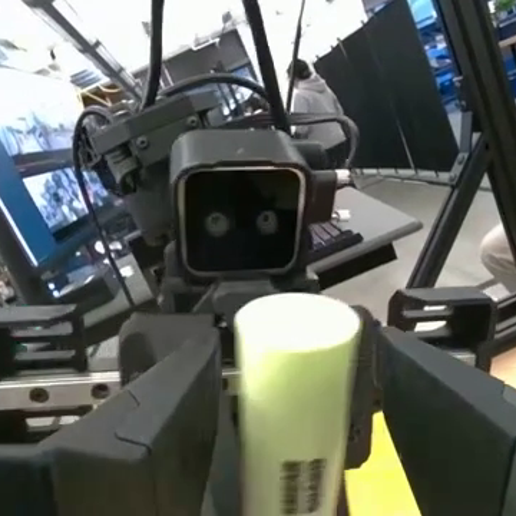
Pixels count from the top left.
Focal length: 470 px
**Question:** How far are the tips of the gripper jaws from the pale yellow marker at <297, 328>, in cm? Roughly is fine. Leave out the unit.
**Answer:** 3

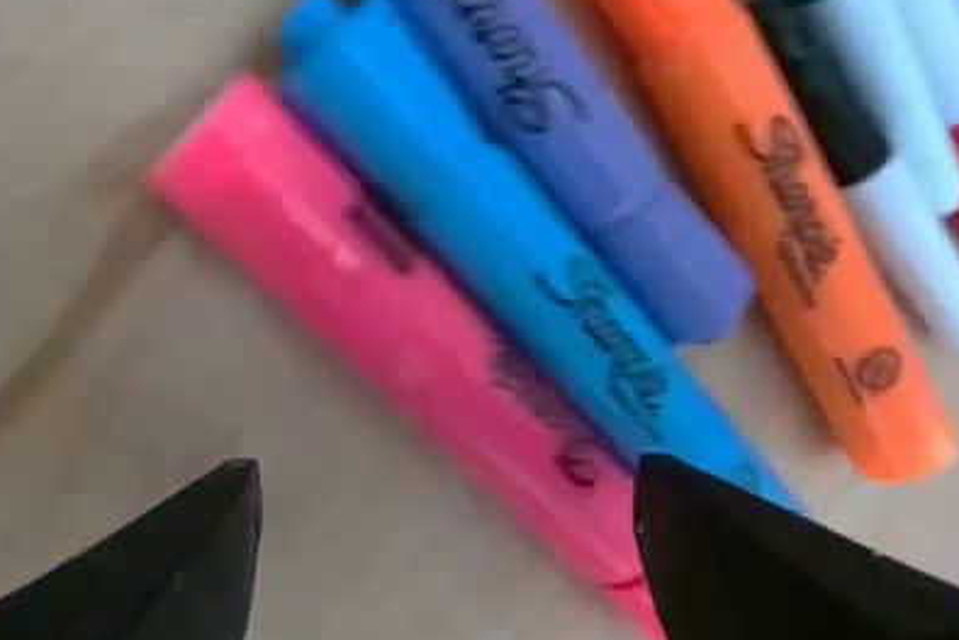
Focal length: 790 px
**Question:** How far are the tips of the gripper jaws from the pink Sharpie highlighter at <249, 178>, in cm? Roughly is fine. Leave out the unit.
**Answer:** 5

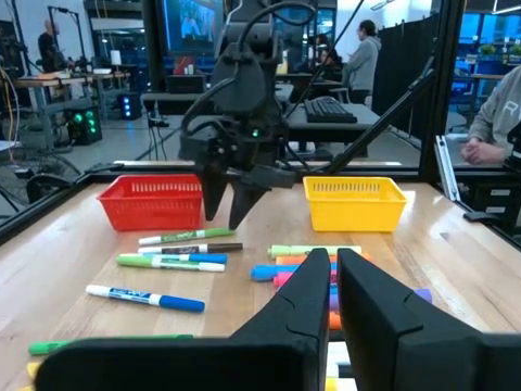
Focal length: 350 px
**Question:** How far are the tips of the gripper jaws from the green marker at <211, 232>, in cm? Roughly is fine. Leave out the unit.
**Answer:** 43

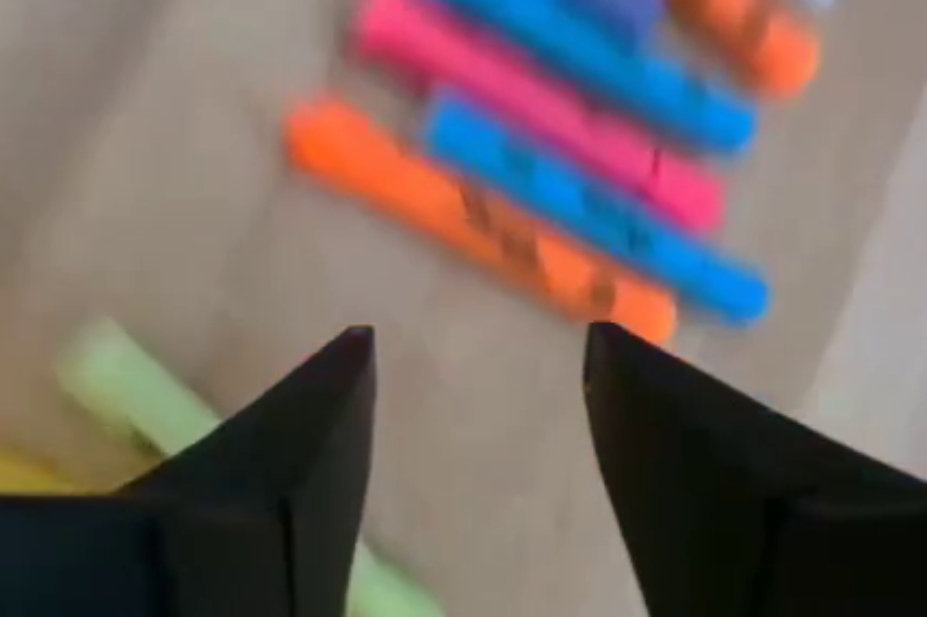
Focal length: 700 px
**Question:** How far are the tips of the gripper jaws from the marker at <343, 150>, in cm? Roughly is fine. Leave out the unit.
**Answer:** 8

